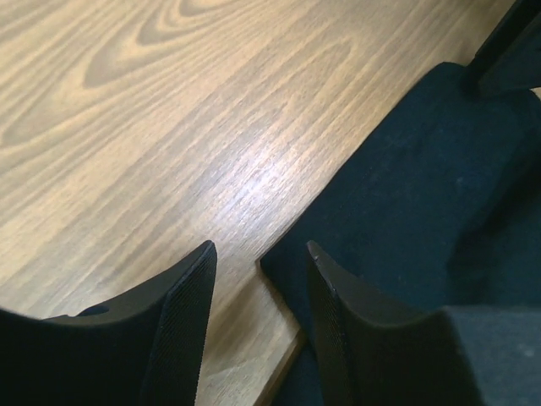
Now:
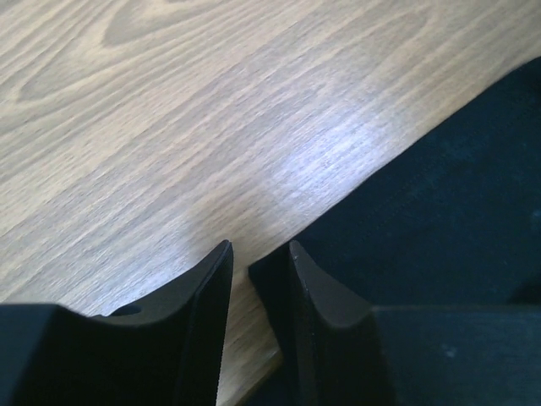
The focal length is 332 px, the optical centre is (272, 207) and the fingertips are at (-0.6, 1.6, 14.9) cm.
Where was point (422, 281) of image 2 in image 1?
[397, 245]
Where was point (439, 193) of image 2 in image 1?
[393, 174]
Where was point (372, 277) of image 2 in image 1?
[360, 249]
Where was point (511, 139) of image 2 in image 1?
[430, 128]
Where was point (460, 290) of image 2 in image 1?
[424, 247]
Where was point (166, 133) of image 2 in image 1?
[159, 159]
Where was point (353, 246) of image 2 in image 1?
[340, 228]
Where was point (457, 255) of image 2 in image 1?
[416, 219]
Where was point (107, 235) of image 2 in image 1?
[118, 263]
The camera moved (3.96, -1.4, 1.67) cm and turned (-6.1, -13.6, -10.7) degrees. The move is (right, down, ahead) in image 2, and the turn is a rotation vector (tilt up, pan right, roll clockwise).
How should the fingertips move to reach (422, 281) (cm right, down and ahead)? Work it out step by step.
Same point in image 1: (397, 245)
Lens distortion: small
Corrected for the turn = (397, 245) rotated by (6.1, 13.6, 10.7) degrees = (488, 245)
Shift in x = 488 - 422 = 66 px
Pixels from centre = 488 - 272 = 216 px
Depth = (focal length * move right - pixels from centre * move ahead) / shift = (332 * 3.96 - 216 * 1.67) / 66 = (1314.72 - 360.72) / 66 = 954 / 66 = 14.5 cm
Right of the camera = (x - centre x) * depth / focal length = (422 - 272) * 14.5 / 332 = 6.6 cm
Down from the camera = (y - centre y) * depth / focal length = (281 - 207) * 14.5 / 332 = 3.2 cm
From the fingertips = (right, down, depth) - fingertips = (6.6, 3.2, 14.5) - (-0.6, 1.6, 14.9) = (7.2, 1.6, -0.4) cm
If I closed now, would that point be between the fingertips? no
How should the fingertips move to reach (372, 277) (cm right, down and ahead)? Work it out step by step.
Same point in image 1: (360, 249)
Lens distortion: small
Corrected for the turn = (360, 249) rotated by (6.1, 13.6, 10.7) degrees = (443, 240)
Shift in x = 443 - 372 = 71 px
Pixels from centre = 443 - 272 = 171 px
Depth = (focal length * move right - pixels from centre * move ahead) / shift = (332 * 3.96 - 171 * 1.67) / 71 = (1314.72 - 285.57) / 71 = 1029.15 / 71 = 14.5 cm
Right of the camera = (x - centre x) * depth / focal length = (372 - 272) * 14.5 / 332 = 4.4 cm
Down from the camera = (y - centre y) * depth / focal length = (277 - 207) * 14.5 / 332 = 3.1 cm
From the fingertips = (right, down, depth) - fingertips = (4.4, 3.1, 14.5) - (-0.6, 1.6, 14.9) = (5.0, 1.5, -0.4) cm
If I closed now, would that point be between the fingertips? maybe
